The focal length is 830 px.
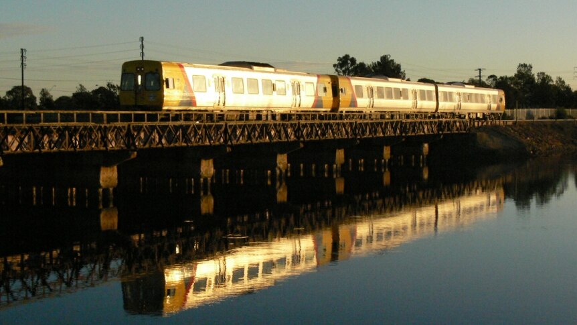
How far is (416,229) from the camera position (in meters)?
35.7

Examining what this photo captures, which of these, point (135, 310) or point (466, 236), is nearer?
point (135, 310)

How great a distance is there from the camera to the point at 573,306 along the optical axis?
22.6m

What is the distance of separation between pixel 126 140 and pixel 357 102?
2715 centimetres

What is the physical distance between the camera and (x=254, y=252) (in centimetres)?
2962

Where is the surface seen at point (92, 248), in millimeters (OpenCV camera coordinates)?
(-7128, 3133, 30250)

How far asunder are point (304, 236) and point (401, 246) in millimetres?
4130

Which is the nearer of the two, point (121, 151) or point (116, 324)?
point (116, 324)

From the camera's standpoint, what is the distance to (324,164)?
61812 millimetres

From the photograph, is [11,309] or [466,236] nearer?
[11,309]

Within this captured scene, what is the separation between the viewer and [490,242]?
32656 mm

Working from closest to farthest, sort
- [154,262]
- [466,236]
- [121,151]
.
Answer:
1. [154,262]
2. [466,236]
3. [121,151]

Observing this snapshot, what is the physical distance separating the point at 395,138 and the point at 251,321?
5037 cm

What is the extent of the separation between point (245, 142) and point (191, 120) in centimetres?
422

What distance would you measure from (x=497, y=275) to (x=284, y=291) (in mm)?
7184

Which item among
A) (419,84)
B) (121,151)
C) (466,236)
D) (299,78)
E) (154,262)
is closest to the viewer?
(154,262)

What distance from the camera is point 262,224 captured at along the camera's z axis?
120 feet

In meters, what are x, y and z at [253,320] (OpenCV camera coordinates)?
(-0.88, 3.95, 20.84)

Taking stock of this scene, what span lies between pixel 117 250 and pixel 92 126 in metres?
10.2

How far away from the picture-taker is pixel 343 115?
62281mm

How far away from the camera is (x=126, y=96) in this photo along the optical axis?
1784 inches

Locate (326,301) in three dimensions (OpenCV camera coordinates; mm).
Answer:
(1050, 3797, 22734)

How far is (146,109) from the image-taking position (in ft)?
148
